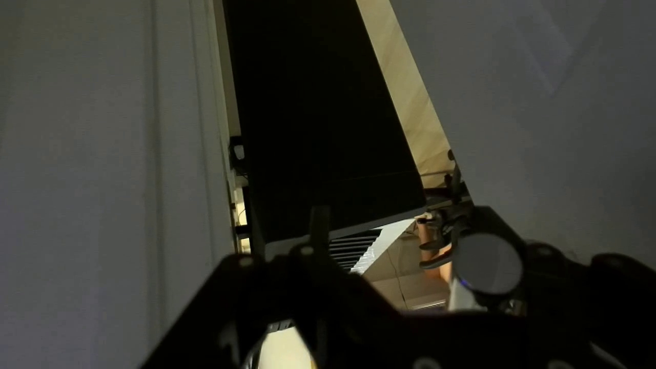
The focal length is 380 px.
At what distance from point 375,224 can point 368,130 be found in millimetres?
164

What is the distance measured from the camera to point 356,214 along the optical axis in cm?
58.7

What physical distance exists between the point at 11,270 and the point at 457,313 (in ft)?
0.855

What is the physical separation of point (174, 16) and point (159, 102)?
0.297 ft

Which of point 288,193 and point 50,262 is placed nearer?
point 50,262

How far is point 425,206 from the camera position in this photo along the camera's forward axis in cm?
61.9

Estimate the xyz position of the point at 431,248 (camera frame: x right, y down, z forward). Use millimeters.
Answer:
(633, 395, 2373)

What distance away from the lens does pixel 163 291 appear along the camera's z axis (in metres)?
0.225

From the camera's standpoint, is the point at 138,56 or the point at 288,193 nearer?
the point at 138,56

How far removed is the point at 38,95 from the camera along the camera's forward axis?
27.5 centimetres

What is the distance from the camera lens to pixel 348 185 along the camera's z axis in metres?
0.603

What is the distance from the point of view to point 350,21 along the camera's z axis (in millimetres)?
730

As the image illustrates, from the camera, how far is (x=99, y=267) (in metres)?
0.229

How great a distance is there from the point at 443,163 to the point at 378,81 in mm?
1514

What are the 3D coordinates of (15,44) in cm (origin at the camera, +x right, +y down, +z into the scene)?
(-24.1, -10.8, 28.7)

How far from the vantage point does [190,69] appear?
0.980ft

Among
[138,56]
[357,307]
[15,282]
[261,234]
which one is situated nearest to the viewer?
[357,307]

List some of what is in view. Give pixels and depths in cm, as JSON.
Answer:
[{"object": "wooden floor strip", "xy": [410, 102], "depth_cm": 156.8}, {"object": "large dark panel", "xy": [323, 118], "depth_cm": 64.1}]
